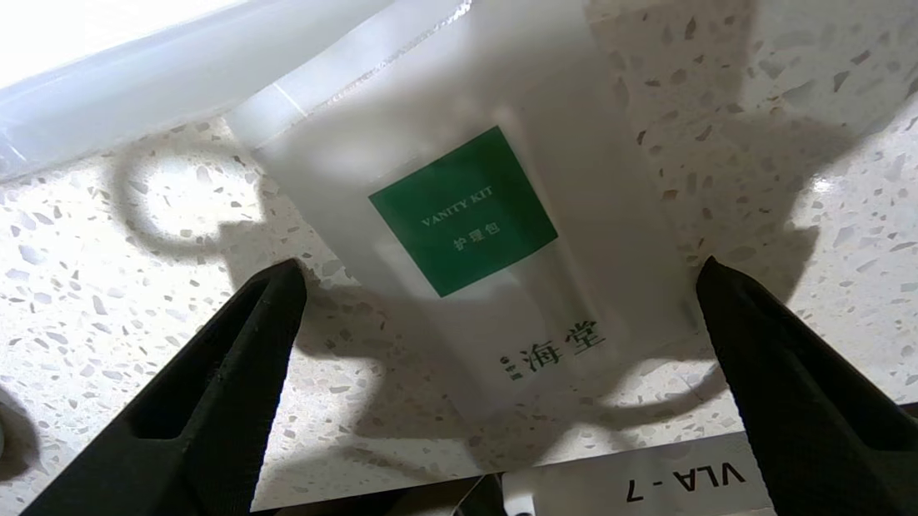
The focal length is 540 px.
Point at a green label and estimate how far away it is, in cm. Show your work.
Pixel: (463, 210)
Endpoints: (406, 250), (529, 181)
Span in pixels = √((529 - 406)² + (250 - 181)²) = 141 px
Actual span ≈ 3.1 cm
Distance = focal length × actual span / span in pixels = 540 × 3.1 / 141 = 11.9 cm
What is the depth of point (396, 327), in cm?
13.6
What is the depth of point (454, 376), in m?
0.15
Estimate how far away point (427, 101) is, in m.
0.10
